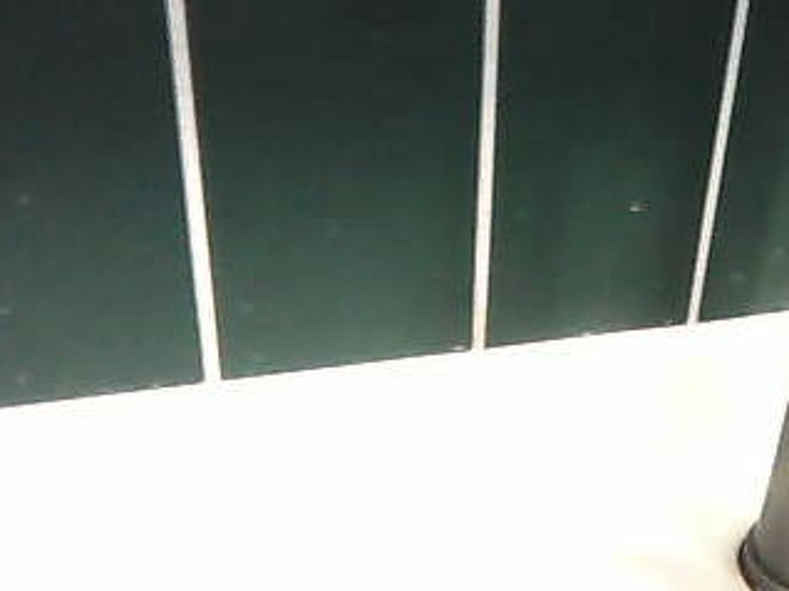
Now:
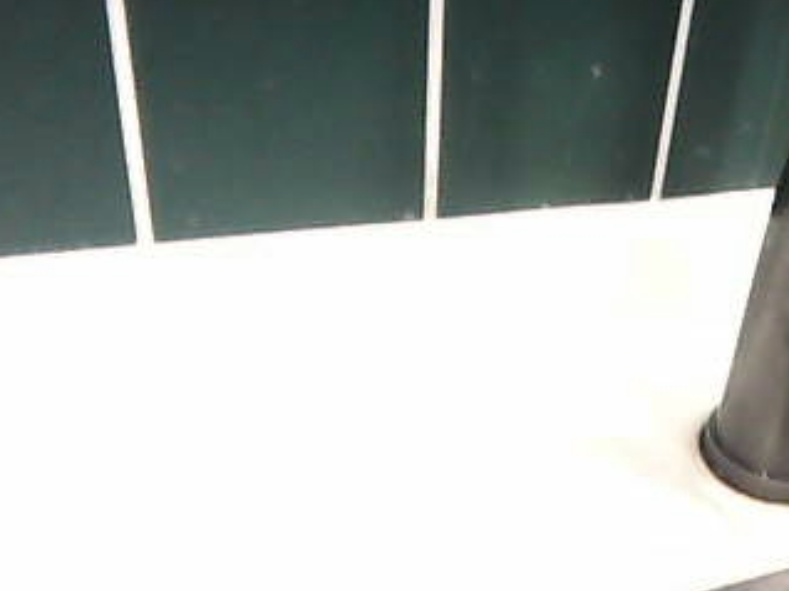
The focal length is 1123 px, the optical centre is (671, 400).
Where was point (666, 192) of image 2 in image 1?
[702, 316]
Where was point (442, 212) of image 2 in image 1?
[490, 342]
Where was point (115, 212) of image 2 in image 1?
[186, 353]
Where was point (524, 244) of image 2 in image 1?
[568, 370]
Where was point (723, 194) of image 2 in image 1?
[757, 316]
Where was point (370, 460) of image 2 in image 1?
[421, 583]
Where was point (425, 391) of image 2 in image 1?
[472, 512]
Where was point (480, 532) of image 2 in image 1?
out of view
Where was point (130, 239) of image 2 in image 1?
[199, 378]
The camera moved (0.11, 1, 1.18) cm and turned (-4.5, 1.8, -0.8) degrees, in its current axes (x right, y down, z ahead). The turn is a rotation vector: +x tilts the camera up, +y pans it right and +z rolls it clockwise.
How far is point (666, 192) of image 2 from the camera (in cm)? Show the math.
Match in image 1: (702, 316)
Lens distortion: small
With the camera's turn undone = (702, 316) rotated by (4.5, -1.8, 0.8) degrees = (669, 227)
Parallax in y = 227 − 192 = 35 px
Pixels from centre = 227 − 400 = -173 px
Depth = (focal length × move down − pixels from centre × move ahead) ÷ parallax = (1123 × 1 − (-173) × 1.18) ÷ 35 = (1123 − (-204.14)) ÷ 35 = 1327.14 ÷ 35 = 37.9 cm
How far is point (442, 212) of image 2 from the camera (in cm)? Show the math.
Match in image 1: (490, 342)
Lens distortion: small
With the camera's turn undone = (490, 342) rotated by (4.5, -1.8, 0.8) degrees = (454, 250)
Parallax in y = 250 − 212 = 38 px
Pixels from centre = 250 − 400 = -150 px
Depth = (focal length × move down − pixels from centre × move ahead) ÷ parallax = (1123 × 1 − (-150) × 1.18) ÷ 38 = (1123 − (-177)) ÷ 38 = 1300 ÷ 38 = 34.2 cm
